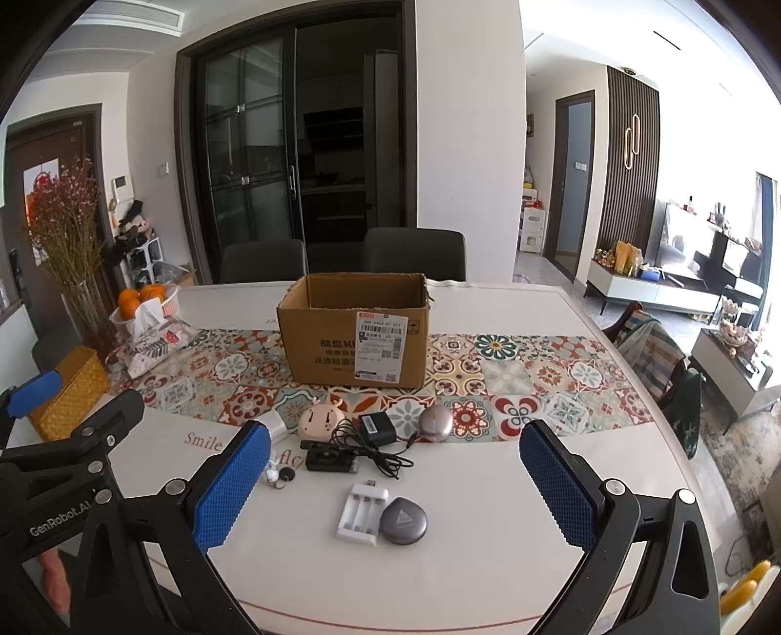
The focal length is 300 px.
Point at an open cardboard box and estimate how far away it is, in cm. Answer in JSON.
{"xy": [354, 330], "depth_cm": 45.0}
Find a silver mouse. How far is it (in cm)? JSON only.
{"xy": [436, 423], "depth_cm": 41.4}
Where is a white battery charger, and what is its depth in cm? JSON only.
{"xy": [362, 512], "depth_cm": 32.0}
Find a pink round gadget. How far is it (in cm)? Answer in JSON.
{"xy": [320, 421], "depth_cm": 40.9}
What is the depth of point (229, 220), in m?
1.741
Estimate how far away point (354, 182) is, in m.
2.743
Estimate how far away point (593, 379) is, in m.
0.509
